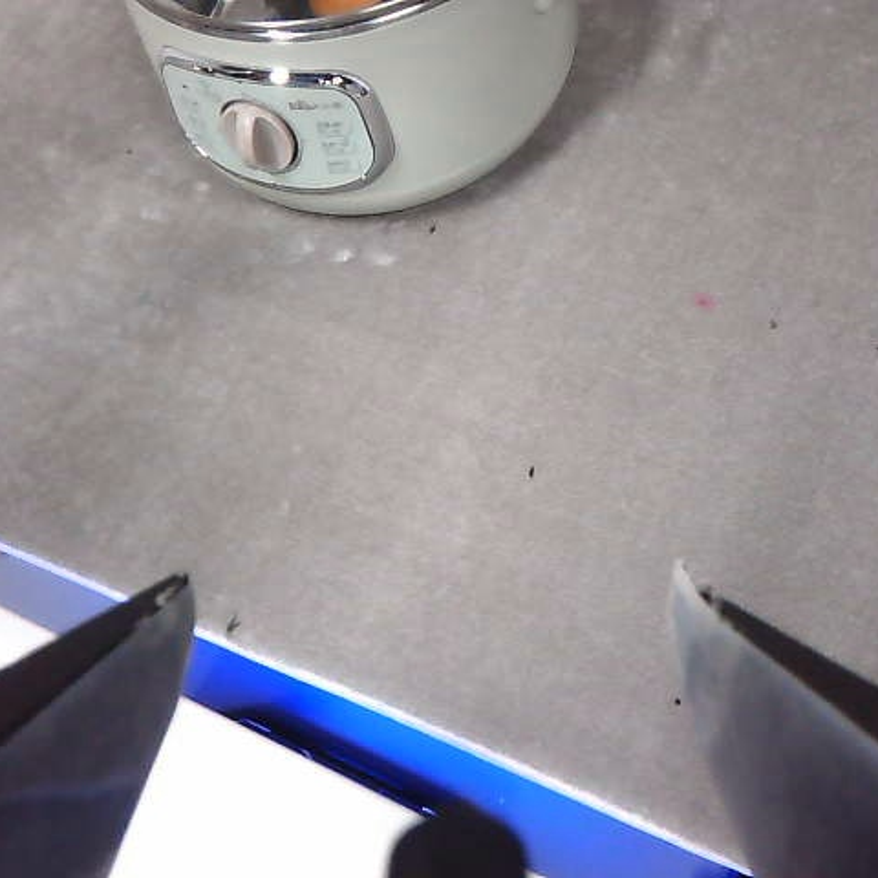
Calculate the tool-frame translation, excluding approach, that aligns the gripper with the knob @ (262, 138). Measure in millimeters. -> 90 millimeters left, 62 millimeters up
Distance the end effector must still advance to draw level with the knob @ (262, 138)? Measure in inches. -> 12.8 inches
